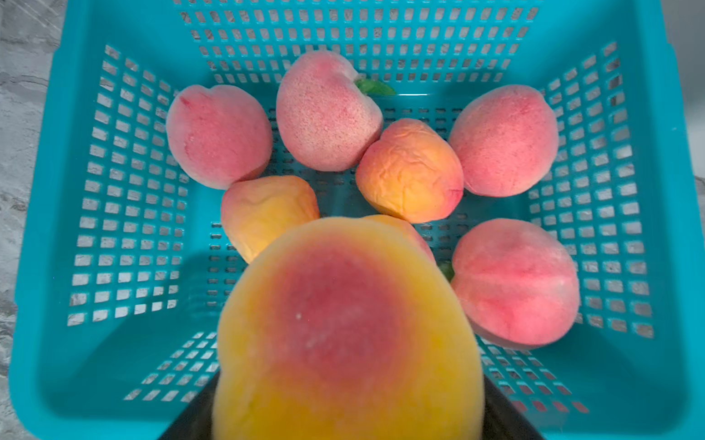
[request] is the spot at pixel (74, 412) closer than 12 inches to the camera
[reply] yes
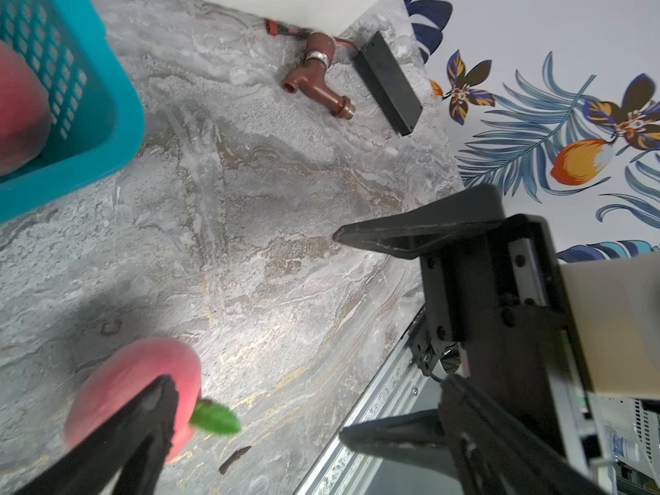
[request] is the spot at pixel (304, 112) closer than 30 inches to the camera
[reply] yes
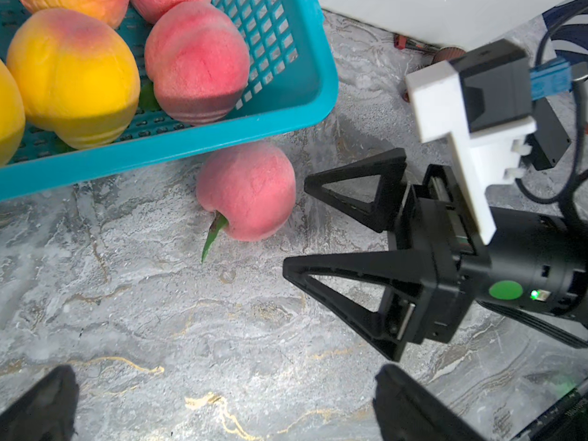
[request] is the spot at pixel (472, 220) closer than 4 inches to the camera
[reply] no
